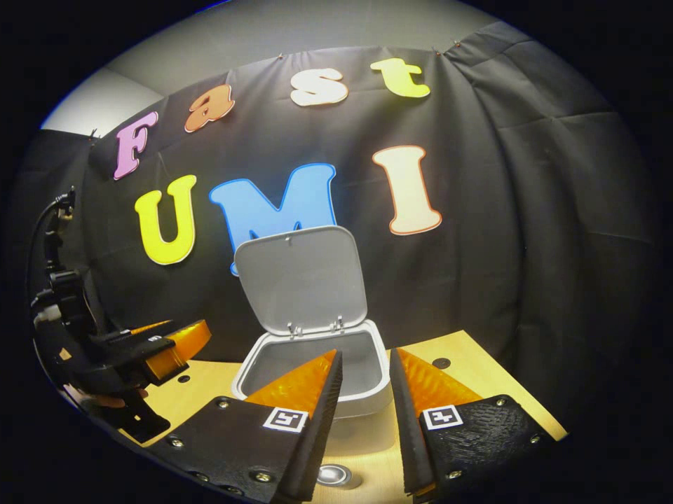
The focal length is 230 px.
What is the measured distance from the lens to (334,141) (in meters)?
0.545

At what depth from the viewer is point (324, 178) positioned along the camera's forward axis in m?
0.557

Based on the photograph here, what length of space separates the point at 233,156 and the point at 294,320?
0.526 m

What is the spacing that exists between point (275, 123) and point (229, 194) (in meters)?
0.263

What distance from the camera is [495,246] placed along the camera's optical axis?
0.590m

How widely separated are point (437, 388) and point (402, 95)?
31.44 inches

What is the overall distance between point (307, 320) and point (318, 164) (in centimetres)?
43.6

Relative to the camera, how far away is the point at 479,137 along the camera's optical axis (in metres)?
0.537

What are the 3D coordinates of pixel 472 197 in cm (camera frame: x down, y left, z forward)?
(-19.6, -40.7, 57.3)

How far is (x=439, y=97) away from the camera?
1.729ft

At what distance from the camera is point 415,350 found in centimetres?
60.0

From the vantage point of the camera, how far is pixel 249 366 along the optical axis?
0.268 meters

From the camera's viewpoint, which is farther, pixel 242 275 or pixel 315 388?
pixel 242 275

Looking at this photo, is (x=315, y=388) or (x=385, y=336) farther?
(x=385, y=336)

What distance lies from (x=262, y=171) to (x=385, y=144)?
0.344 metres

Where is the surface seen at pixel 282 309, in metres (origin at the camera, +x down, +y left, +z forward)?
(0.106, 0.091, 0.350)

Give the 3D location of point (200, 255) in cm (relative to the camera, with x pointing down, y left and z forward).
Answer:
(0.7, 40.6, 57.6)

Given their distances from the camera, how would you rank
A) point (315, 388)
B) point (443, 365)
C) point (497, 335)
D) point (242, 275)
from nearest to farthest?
1. point (315, 388)
2. point (242, 275)
3. point (443, 365)
4. point (497, 335)

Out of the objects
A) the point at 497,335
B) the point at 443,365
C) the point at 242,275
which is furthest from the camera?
the point at 497,335

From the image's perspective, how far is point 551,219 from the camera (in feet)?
1.406

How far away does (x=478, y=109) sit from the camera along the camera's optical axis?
51.9 centimetres

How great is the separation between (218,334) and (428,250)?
71.9 centimetres
